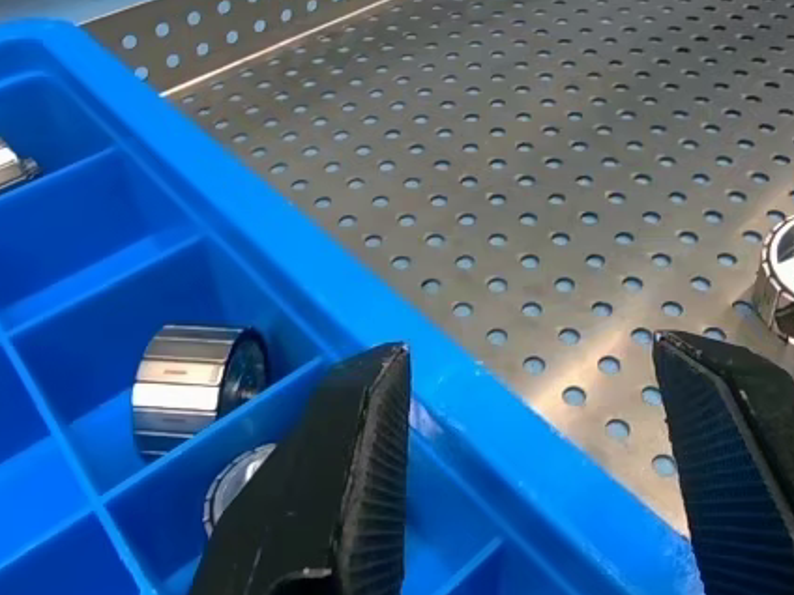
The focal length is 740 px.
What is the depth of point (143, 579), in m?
0.128
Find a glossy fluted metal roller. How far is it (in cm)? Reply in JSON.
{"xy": [197, 369], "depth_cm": 16.0}
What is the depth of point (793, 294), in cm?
21.1
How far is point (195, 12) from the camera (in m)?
0.341
